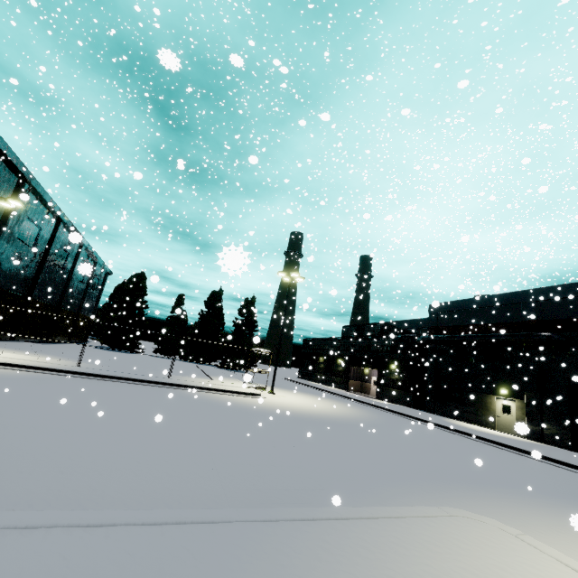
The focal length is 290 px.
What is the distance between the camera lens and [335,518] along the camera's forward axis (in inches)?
190

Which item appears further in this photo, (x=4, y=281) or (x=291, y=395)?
(x=4, y=281)

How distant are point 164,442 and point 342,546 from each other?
580cm

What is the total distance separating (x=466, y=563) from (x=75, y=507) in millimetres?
5900

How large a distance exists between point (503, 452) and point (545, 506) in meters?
8.22

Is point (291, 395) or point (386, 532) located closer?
point (386, 532)

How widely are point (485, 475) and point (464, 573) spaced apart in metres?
7.97

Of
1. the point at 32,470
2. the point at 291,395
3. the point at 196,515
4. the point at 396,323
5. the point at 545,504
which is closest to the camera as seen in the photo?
the point at 196,515

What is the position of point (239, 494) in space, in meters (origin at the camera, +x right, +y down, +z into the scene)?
(-0.97, 4.07, 5.72)

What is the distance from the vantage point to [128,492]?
5.11 meters

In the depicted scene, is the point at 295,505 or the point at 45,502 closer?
the point at 45,502

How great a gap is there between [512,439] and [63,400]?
2413 centimetres

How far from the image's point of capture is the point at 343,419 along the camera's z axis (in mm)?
16922

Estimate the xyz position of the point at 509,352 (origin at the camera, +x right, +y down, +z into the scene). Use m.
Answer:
(17.68, 5.10, 23.14)

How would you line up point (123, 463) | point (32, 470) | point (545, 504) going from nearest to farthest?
point (32, 470) → point (123, 463) → point (545, 504)

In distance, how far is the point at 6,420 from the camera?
7.68 m

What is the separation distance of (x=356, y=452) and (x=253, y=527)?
7143mm

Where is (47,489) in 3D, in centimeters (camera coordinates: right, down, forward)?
(-400, 333, 479)

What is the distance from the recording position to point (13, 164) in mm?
24922

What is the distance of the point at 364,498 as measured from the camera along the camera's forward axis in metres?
6.54

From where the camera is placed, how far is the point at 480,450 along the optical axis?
1447cm

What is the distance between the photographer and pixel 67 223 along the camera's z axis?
1468 inches

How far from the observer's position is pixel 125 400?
40.7 feet
